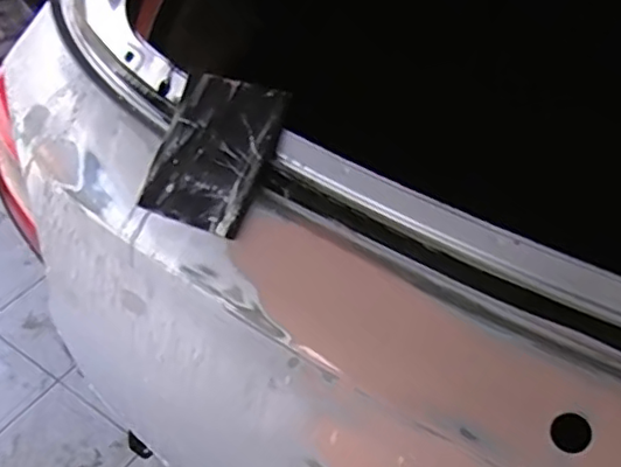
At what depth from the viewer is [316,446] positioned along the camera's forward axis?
1.843 ft

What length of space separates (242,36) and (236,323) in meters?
0.468

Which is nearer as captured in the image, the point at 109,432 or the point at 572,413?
the point at 572,413

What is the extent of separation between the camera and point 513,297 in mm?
503

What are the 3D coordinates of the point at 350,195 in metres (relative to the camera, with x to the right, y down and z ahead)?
(0.033, -0.031, 0.548)

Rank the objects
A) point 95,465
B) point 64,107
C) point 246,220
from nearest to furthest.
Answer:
point 246,220, point 64,107, point 95,465

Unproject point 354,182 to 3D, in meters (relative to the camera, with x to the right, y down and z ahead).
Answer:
(0.036, -0.042, 0.551)

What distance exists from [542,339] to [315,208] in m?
0.206

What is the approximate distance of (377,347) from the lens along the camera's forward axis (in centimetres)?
51.4

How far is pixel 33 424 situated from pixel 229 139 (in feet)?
4.048

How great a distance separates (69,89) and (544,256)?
516 millimetres

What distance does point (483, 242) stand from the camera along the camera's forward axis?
50.6cm

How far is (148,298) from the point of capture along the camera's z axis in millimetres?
626

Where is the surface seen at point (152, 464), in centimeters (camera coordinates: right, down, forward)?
(-35.1, 51.2, 147.0)

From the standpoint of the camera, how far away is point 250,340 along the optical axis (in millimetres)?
563

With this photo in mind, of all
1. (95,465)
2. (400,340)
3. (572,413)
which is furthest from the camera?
(95,465)

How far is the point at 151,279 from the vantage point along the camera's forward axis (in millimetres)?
613

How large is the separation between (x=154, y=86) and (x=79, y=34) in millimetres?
164

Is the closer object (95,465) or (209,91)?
(209,91)

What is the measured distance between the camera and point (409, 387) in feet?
1.658

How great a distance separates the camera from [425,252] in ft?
1.739

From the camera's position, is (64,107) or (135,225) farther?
(64,107)

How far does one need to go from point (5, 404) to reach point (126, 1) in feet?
3.955
